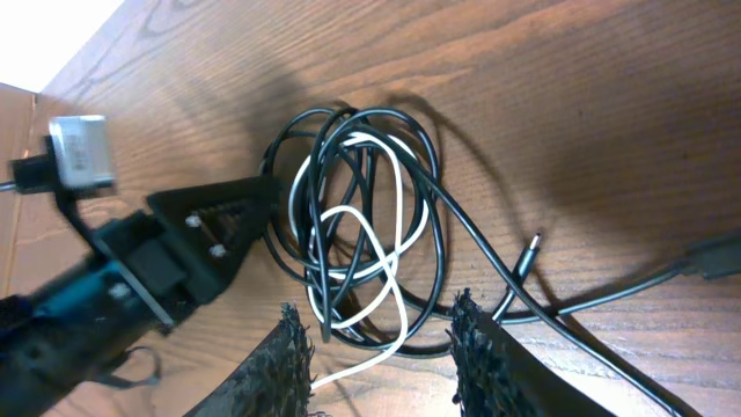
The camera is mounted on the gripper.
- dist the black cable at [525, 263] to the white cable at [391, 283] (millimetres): 69
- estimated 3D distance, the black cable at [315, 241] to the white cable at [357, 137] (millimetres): 78
